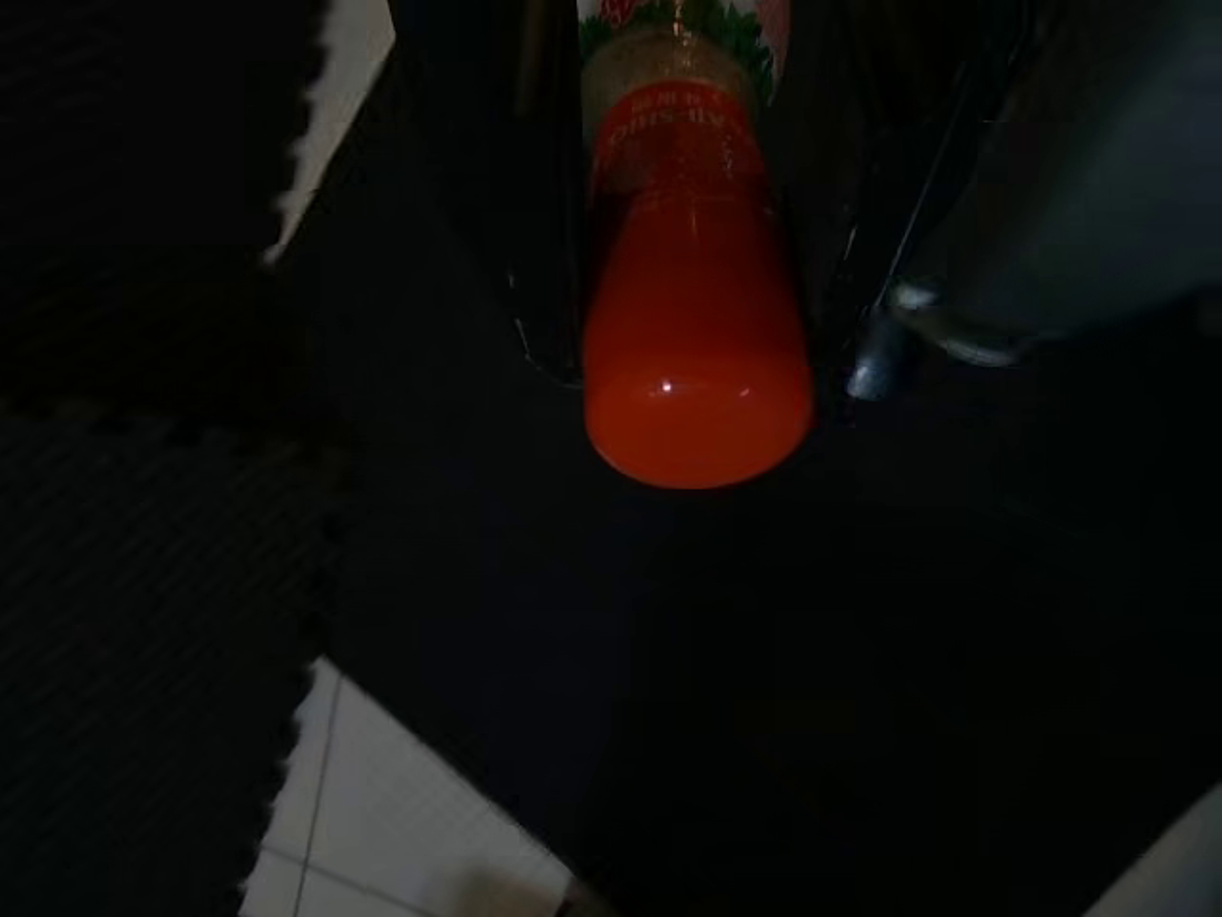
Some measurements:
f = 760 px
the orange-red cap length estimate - 49 mm
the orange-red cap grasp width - 21 mm
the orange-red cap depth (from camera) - 71 mm
